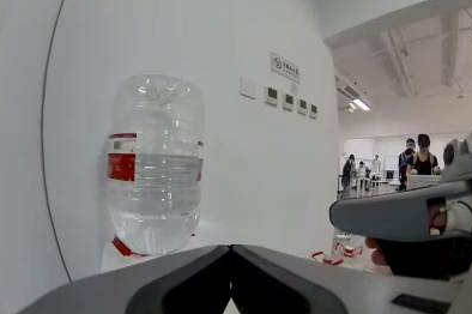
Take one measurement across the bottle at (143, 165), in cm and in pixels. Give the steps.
Real span ≈ 22.6 cm
Endpoints: (107, 164), (202, 169)
Span in the image = √((202 − 107)² + (169 − 164)²) = 95 px
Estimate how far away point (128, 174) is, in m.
0.353
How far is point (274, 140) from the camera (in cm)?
93.5
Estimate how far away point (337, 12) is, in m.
1.229
